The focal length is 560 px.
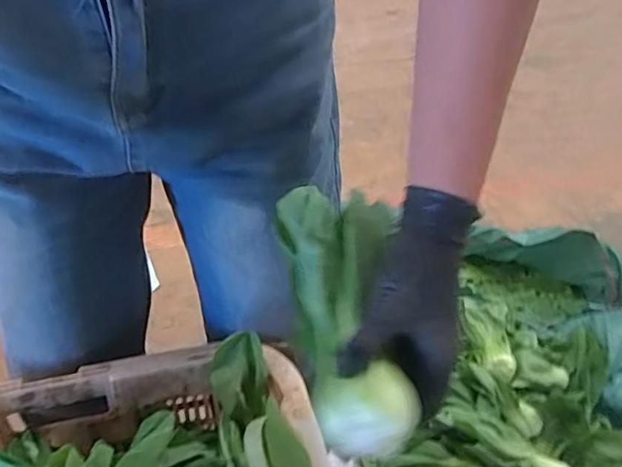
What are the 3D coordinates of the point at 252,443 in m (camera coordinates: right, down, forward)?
(-0.048, 0.172, 0.461)

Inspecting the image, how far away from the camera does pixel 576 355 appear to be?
3.606 feet

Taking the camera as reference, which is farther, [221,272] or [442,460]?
[442,460]

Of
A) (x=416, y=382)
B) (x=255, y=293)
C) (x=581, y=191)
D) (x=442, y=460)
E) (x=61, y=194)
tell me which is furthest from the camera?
(x=581, y=191)

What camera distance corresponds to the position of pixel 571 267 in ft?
4.44

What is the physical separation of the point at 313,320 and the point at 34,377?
0.35 meters

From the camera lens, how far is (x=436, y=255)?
354 millimetres

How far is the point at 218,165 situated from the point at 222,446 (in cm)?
27.1

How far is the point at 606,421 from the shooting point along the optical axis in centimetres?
99.7

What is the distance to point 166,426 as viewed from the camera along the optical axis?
0.52m

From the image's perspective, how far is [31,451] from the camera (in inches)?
20.33

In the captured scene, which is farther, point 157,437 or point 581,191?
point 581,191

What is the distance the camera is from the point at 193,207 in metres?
0.54

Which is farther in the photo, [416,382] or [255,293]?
[255,293]

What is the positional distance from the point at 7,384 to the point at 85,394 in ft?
0.23

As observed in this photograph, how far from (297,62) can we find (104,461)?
385 millimetres

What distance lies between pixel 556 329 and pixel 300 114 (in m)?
0.94

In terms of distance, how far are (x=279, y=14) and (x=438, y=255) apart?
0.723 ft

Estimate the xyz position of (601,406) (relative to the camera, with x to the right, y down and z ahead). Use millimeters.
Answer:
(543, 324, 1056)

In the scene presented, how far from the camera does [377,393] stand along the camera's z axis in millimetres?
327

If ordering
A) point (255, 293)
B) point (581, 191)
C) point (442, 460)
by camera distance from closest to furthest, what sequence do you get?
1. point (255, 293)
2. point (442, 460)
3. point (581, 191)

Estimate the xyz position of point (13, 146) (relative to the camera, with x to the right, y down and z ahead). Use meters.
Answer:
(-0.238, -0.070, 0.451)

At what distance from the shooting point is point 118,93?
0.40 m
